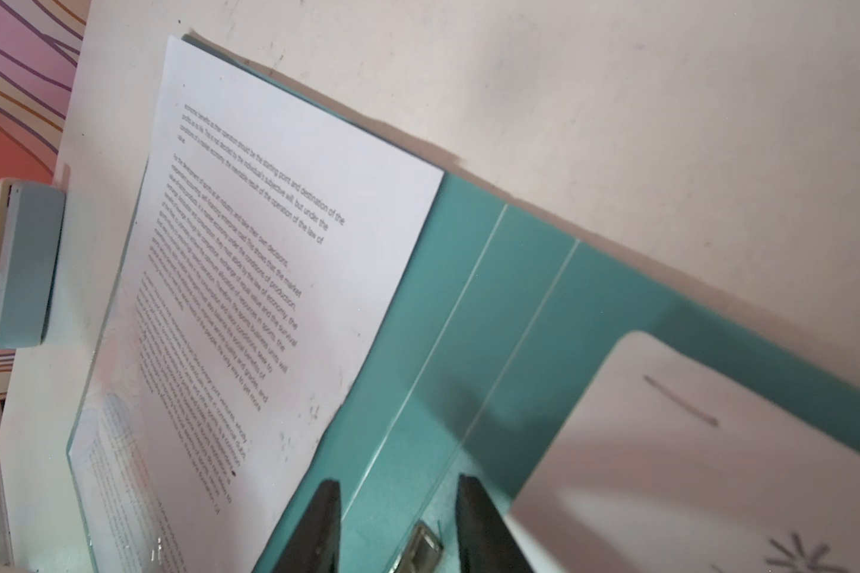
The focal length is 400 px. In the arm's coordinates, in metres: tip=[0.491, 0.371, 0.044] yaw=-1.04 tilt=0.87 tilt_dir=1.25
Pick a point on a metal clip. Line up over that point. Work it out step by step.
Metal clip: at (412, 572)
Spot straight below the gripper: (440, 474)
Offset right in the picture ≈ -0.010 m
Offset up in the picture ≈ -0.027 m
Picture right, in the arm's axes = (cos(yaw), sin(yaw)) = (cos(-1.04), sin(-1.04)) = (0.506, -0.862)
Picture up, in the arm's axes = (-sin(yaw), cos(yaw)) = (0.862, 0.506)
Move = offset right × picture right + offset up × picture up = -0.010 × (0.506, -0.862) + (-0.027) × (0.862, 0.506) = (-0.028, -0.005) m
Goal = tip + move = (0.491, 0.371) + (-0.028, -0.005) = (0.463, 0.366) m
Distance to move = √((-0.028)² + (-0.005)²) = 0.028 m
Lined up to begin with (within 0.02 m)? 0.028 ≥ 0.02, so no
